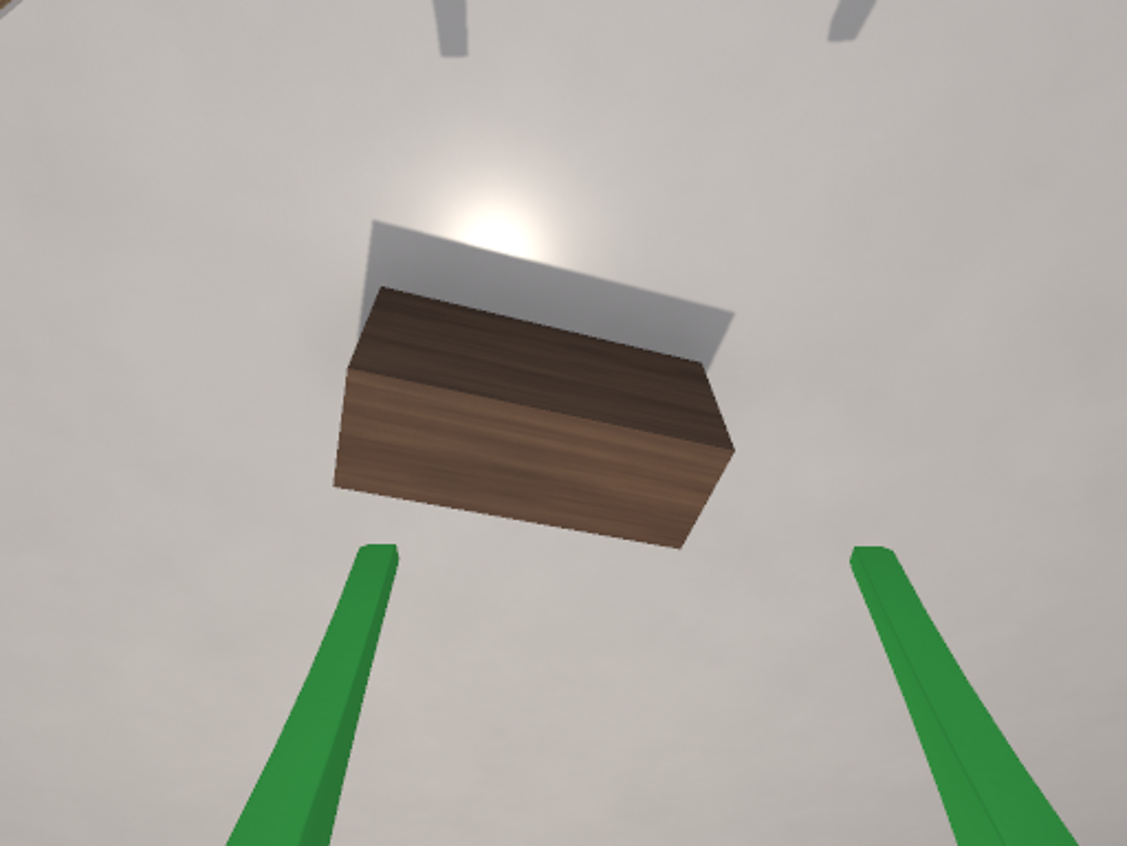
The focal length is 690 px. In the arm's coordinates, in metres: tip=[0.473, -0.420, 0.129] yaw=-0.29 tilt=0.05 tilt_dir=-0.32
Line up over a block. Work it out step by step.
Block: at (527, 421)
Spot straight below the gripper: (582, 262)
Gap right in the image ≈ -0.021 m
Gap up in the image ≈ -0.029 m
Image right, in the arm's axes = (cos(yaw), sin(yaw)) = (cos(-0.29), sin(-0.29)) = (0.958, -0.286)
Image up, in the arm's axes = (-sin(yaw), cos(yaw)) = (0.286, 0.958)
Move = gap right × image right + gap up × image up = -0.021 × (0.958, -0.286) + (-0.029) × (0.286, 0.958) = (-0.028, -0.022) m
Goal = tip + move = (0.473, -0.420) + (-0.028, -0.022) = (0.445, -0.442) m
Distance to move = √((-0.028)² + (-0.022)²) = 0.036 m
Lined up already (within 0.02 m)? 0.036 ≥ 0.02, so no
